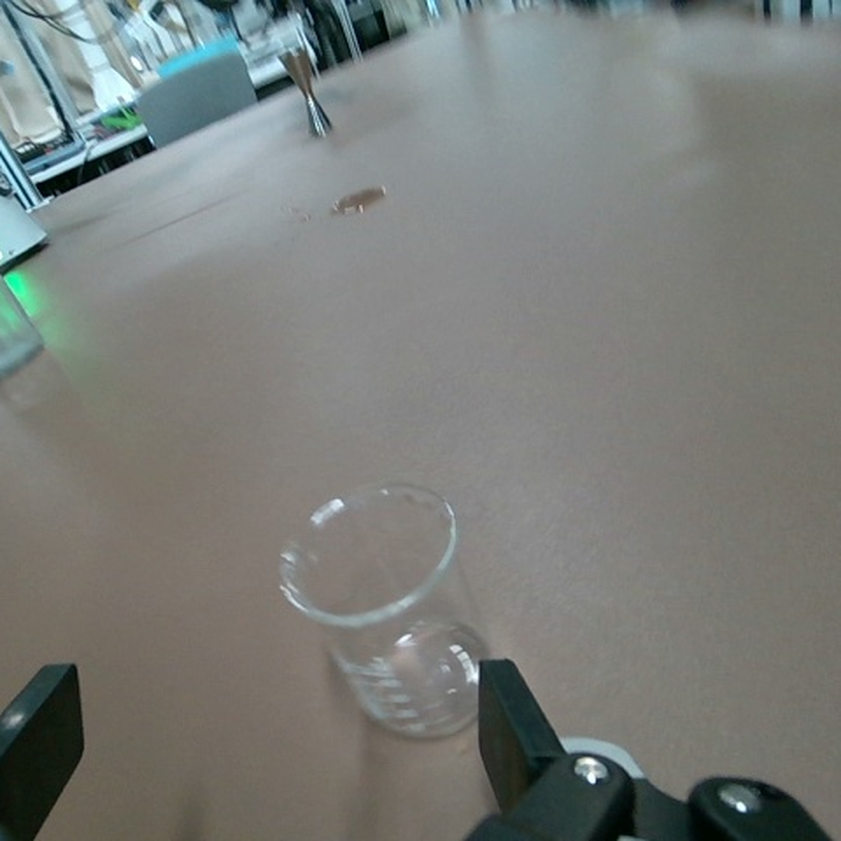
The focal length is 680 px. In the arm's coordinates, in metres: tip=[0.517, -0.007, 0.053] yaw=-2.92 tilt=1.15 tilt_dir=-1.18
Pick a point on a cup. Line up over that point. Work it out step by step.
Cup: pixel (370, 570)
Going straight down, the gripper lands at: (362, 788)
Gap right in the image ≈ 0.011 m
Gap up in the image ≈ 0.079 m
Image right, in the arm's axes = (cos(yaw), sin(yaw)) = (cos(-2.92), sin(-2.92)) = (-0.976, -0.220)
Image up, in the arm's axes = (-sin(yaw), cos(yaw)) = (0.220, -0.976)
Move = gap right × image right + gap up × image up = 0.011 × (-0.976, -0.220) + 0.079 × (0.220, -0.976) = (0.007, -0.080) m
Goal = tip + move = (0.517, -0.007) + (0.007, -0.080) = (0.524, -0.087) m
Distance to move = √(0.007² + (-0.080)²) = 0.080 m
Already lined up (within 0.02 m)? 0.080 ≥ 0.02, so no
